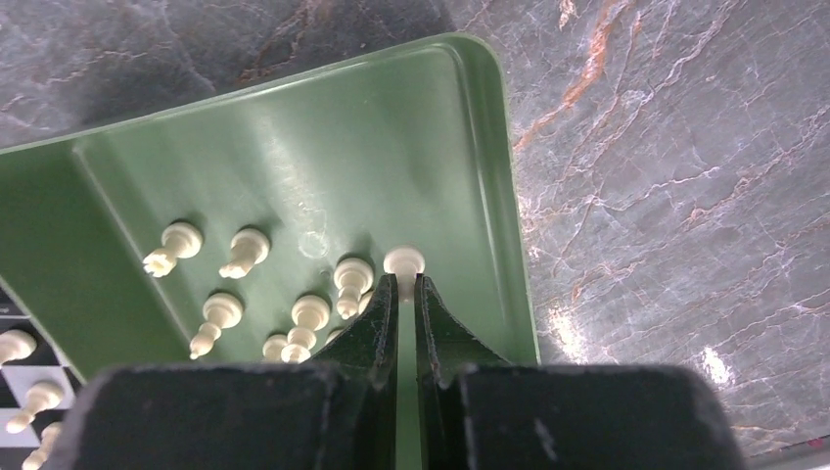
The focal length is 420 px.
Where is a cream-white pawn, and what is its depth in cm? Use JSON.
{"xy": [180, 235], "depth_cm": 19.7}
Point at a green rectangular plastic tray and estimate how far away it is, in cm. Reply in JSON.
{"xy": [349, 156], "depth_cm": 18.8}
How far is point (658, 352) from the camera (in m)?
0.245
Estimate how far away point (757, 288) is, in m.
0.226
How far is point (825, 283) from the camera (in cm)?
22.6
